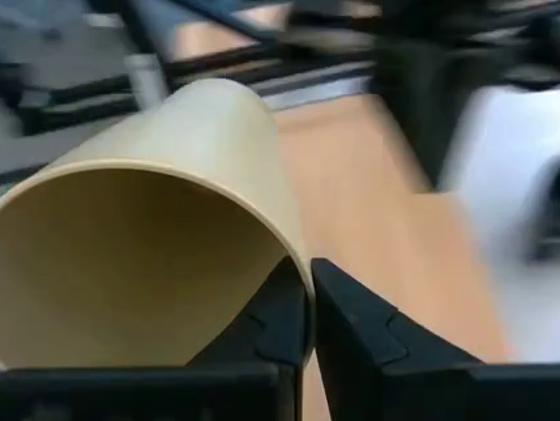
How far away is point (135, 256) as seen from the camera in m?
0.16

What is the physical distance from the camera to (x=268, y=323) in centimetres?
7.1

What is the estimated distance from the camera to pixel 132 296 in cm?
14.7

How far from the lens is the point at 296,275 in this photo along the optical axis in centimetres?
9.3

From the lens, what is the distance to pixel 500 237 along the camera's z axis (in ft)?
1.62

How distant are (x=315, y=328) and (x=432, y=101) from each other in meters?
0.16

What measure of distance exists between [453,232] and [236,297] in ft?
0.87

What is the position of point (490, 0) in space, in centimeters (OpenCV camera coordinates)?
(10.3, -10.3, 20.5)

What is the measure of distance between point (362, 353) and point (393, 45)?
0.671 ft

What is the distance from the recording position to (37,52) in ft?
6.98

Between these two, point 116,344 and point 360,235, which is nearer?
point 116,344

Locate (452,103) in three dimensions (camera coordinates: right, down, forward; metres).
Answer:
(0.084, -0.052, 0.206)

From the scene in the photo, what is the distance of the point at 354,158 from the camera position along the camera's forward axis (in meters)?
0.41

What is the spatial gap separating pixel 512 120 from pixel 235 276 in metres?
0.54

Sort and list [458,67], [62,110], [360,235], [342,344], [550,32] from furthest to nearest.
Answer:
[62,110]
[360,235]
[550,32]
[458,67]
[342,344]

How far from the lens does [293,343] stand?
67mm

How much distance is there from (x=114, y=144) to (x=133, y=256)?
77mm

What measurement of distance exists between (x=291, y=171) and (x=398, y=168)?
0.10m

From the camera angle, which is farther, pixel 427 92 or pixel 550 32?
pixel 550 32

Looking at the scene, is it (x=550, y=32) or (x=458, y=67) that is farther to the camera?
(x=550, y=32)

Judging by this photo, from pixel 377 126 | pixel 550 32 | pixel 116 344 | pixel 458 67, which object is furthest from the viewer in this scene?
pixel 377 126

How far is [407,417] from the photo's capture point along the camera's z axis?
0.05 m

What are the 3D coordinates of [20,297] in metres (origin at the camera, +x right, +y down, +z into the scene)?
(-0.066, 0.022, 0.107)
